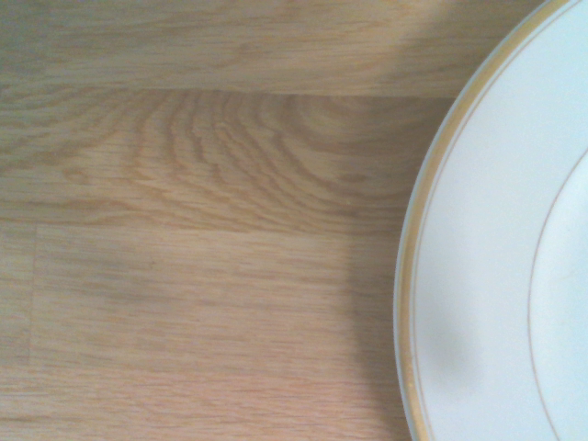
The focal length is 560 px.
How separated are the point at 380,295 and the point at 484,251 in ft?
0.135

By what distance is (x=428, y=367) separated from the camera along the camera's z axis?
0.575 feet

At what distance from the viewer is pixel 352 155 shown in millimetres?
204

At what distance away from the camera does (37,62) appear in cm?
20.6

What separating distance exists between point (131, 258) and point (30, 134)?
58mm

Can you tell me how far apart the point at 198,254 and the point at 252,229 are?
0.021 metres

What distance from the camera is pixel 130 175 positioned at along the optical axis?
20.4 cm

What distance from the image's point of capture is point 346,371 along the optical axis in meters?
0.201

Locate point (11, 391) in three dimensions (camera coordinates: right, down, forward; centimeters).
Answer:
(-10.1, 6.3, 20.1)

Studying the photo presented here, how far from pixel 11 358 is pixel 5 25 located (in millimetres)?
122

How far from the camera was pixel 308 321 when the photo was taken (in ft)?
0.662

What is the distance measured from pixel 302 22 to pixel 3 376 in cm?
16.8

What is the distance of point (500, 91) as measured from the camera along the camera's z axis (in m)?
0.179

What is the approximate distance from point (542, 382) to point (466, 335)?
3.2 cm

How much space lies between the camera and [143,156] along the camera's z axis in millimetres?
205

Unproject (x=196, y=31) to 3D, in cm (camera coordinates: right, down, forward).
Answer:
(-3.6, -6.8, 20.6)

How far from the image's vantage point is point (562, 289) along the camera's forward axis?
186 mm

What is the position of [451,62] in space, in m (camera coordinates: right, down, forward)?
(0.057, -0.056, 0.205)
